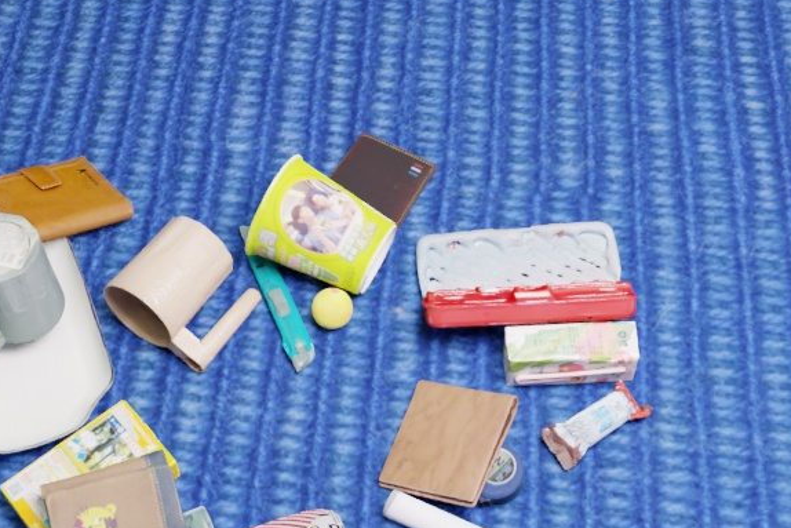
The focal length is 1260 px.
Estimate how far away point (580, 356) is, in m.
1.171
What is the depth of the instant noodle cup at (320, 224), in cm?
125.0
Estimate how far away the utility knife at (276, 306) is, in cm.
126.6
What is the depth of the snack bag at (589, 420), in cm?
117.0
